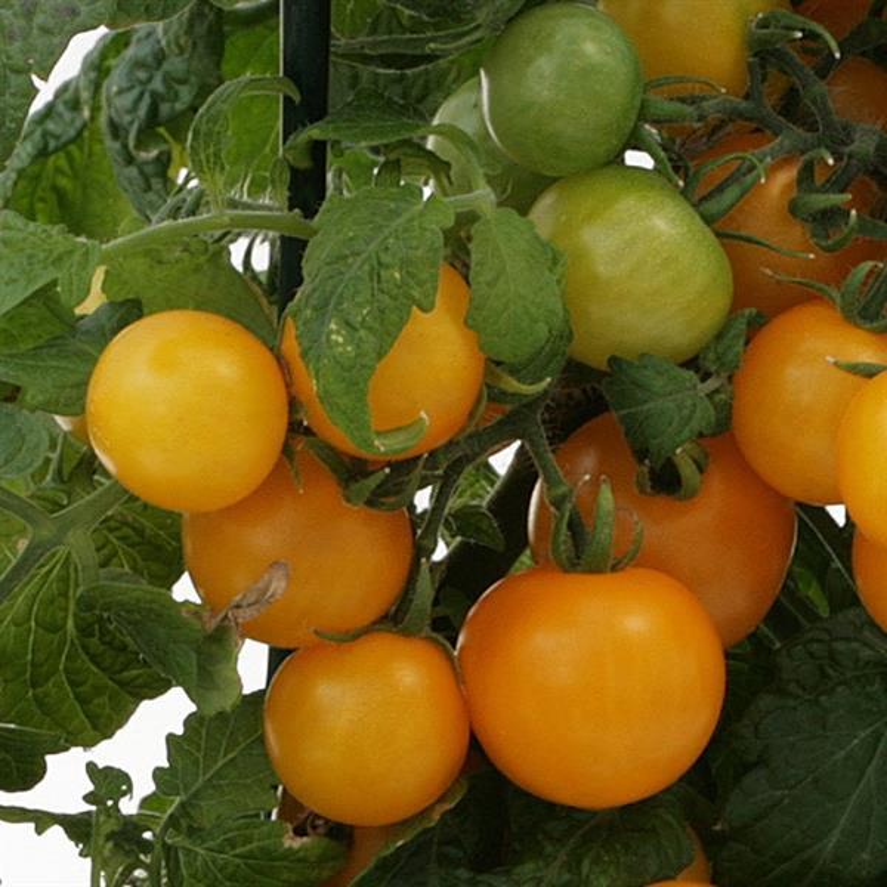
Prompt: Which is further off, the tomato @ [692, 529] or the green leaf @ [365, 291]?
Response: Probably the tomato.

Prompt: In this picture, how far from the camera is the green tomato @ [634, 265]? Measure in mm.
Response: I'd estimate 416 millimetres.

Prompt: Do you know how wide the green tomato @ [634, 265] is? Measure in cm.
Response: It's about 3.3 centimetres across.

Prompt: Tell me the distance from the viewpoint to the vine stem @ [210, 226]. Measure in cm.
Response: 40.5 centimetres from the camera.

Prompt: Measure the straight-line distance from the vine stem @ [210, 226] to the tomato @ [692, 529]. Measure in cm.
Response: Looks like 10.0 centimetres.

